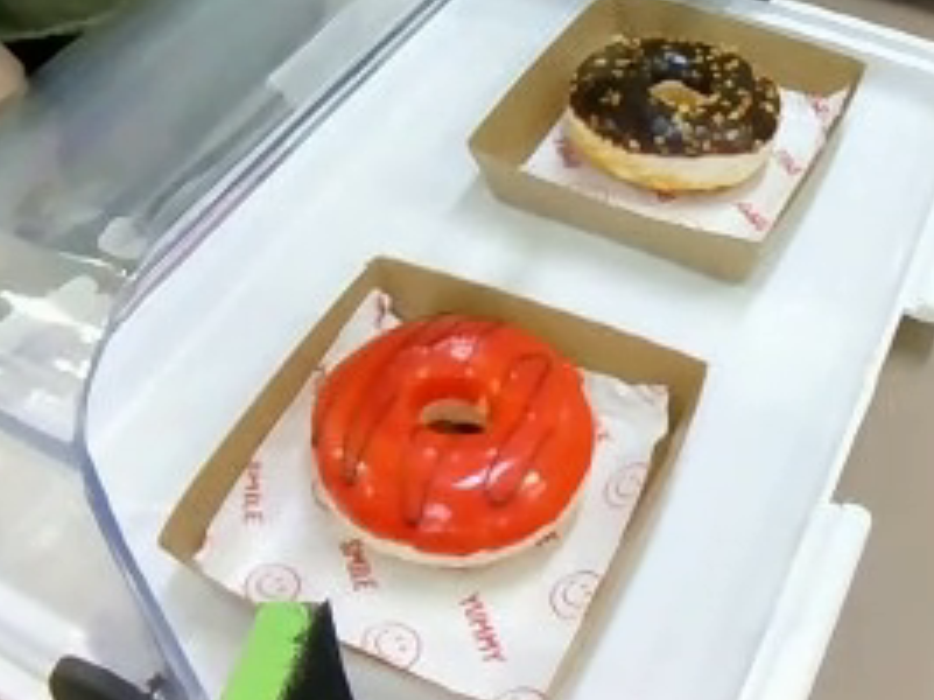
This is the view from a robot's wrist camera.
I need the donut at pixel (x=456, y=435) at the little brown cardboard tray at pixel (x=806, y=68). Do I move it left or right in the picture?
Right

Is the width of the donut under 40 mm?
No

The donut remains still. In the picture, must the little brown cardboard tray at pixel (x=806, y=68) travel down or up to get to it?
Down

